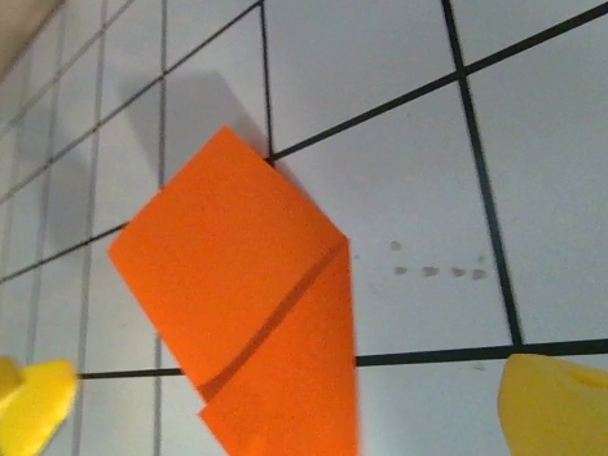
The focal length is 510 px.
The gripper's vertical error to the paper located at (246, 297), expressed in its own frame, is 7.3 centimeters down.
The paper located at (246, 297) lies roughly 14.3 centimeters from the fingertips.
